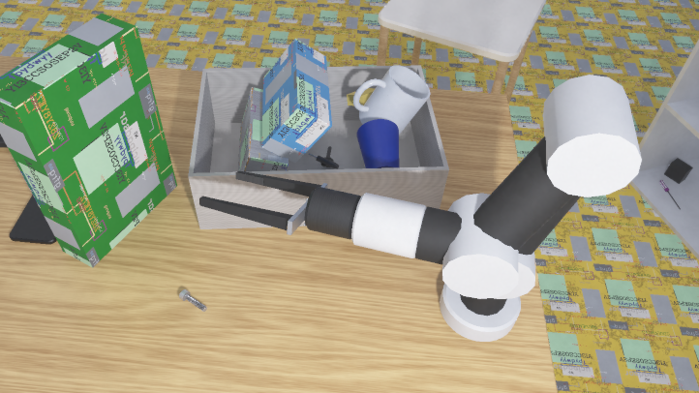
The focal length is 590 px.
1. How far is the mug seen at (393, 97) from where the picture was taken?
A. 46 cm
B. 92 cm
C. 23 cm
B. 92 cm
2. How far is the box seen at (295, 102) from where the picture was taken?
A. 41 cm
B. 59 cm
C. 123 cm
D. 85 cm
D. 85 cm
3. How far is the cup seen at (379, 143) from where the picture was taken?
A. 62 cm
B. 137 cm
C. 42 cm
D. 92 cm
D. 92 cm
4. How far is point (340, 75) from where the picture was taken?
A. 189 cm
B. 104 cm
B. 104 cm
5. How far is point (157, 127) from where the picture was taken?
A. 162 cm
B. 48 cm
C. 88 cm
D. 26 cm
C. 88 cm
